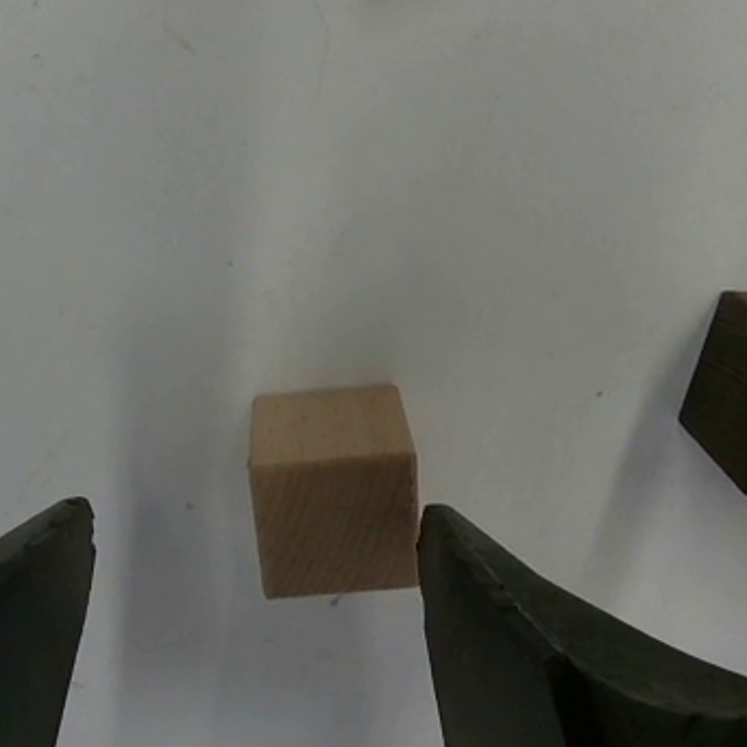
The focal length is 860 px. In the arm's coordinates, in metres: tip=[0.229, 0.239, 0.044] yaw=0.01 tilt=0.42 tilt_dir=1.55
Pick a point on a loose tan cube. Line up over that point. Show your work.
Loose tan cube: pixel (332, 488)
Where the gripper would land: (253, 512)
Error right in the image ≈ 0.014 m
Error up in the image ≈ 0.005 m
Image right, in the arm's axes = (cos(yaw), sin(yaw)) = (cos(0.01), sin(0.01)) = (1.000, 0.010)
Image up, in the arm's axes = (-sin(yaw), cos(yaw)) = (-0.010, 1.000)
Move = error right × image right + error up × image up = 0.014 × (1.000, 0.010) + 0.005 × (-0.010, 1.000) = (0.014, 0.005) m
New position = tip + move = (0.229, 0.239) + (0.014, 0.005) = (0.243, 0.244) m
Distance to move = √(0.014² + 0.005²) = 0.015 m
Lined up before moving (within 0.02 m)? 0.015 < 0.02, so yes
